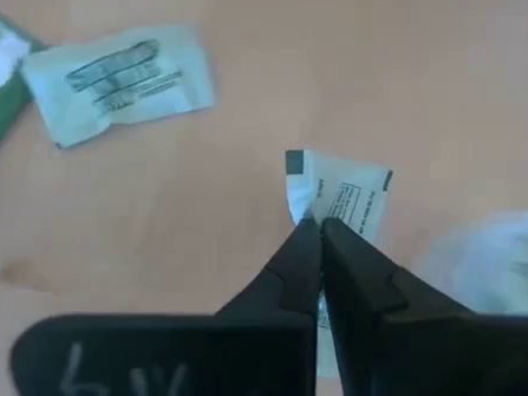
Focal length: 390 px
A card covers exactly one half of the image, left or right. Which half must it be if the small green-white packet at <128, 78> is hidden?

left

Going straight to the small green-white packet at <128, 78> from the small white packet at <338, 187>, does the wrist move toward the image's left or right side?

left

